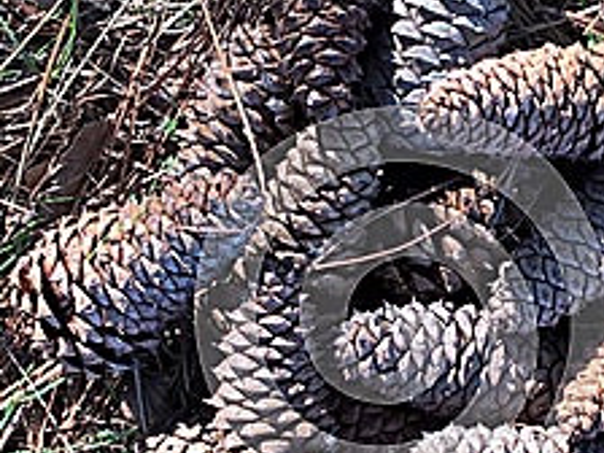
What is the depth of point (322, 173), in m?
0.751
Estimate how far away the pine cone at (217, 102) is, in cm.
77.6
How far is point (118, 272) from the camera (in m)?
0.777
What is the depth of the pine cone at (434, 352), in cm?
77.0
